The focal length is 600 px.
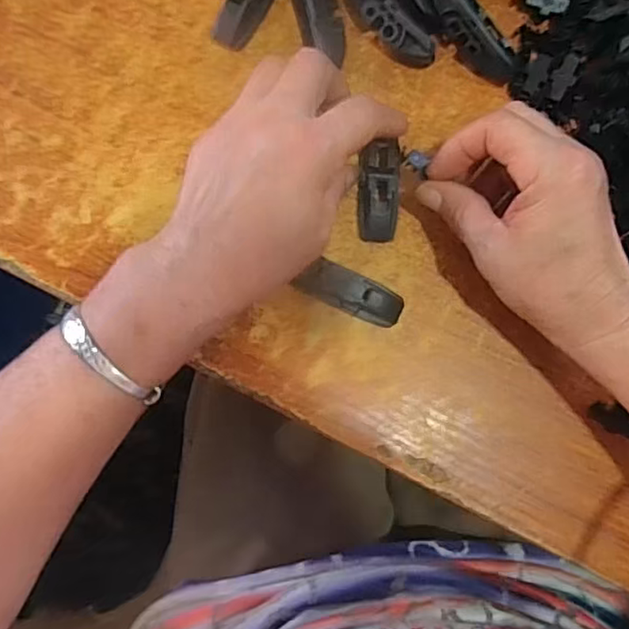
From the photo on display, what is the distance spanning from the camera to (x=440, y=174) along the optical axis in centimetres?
30.6

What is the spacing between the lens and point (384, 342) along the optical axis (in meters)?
0.340

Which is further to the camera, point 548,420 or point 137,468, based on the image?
point 137,468

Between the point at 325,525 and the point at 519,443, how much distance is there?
15.5 centimetres

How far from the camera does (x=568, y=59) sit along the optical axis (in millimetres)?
341

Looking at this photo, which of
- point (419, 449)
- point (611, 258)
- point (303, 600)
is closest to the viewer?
point (611, 258)

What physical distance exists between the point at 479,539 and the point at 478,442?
0.118 m

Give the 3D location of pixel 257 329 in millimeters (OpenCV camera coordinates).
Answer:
(-31, 8, 342)

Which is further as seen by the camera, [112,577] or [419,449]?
[112,577]

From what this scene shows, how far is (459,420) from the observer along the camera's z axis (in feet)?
1.108

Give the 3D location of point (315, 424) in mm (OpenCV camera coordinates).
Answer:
(2, 61, 338)

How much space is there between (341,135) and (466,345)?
0.460 ft

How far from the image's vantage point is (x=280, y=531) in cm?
41.1

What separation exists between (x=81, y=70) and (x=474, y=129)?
0.764 feet

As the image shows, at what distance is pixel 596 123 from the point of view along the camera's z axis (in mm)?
340

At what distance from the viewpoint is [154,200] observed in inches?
13.75

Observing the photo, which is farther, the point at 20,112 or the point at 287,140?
the point at 20,112

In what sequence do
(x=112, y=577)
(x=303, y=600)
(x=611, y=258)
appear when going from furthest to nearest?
(x=112, y=577) > (x=303, y=600) > (x=611, y=258)

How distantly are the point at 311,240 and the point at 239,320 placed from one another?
78 mm

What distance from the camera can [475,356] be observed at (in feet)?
1.115

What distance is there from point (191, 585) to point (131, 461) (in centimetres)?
57.2

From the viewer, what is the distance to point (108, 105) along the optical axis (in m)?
0.357

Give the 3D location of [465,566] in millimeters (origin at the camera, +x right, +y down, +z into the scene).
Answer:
(103, 170, 401)
